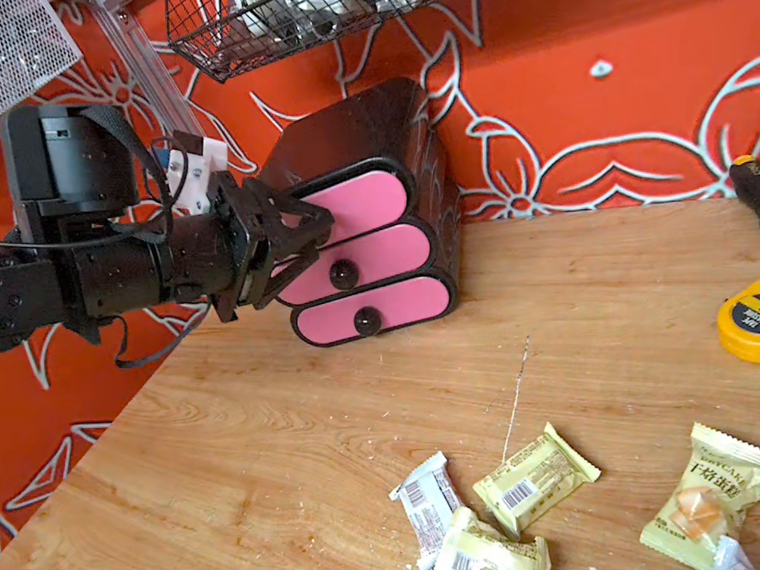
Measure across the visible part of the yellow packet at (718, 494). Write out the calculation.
Physical span ≈ 8.0 cm
Endpoints: (685, 563), (744, 442)
Span in pixels = √((744 − 685)² + (563 − 442)²) = 135 px
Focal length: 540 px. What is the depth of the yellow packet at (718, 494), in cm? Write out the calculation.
Depth = focal length × physical span / span in pixels = 540 × 8.0 / 135 = 32.0 cm
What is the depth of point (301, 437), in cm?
55.7
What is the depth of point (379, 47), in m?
0.631
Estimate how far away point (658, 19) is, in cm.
49.6
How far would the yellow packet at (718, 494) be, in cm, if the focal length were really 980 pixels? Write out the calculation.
Depth = focal length × physical span / span in pixels = 980 × 8.0 / 135 = 58.1 cm
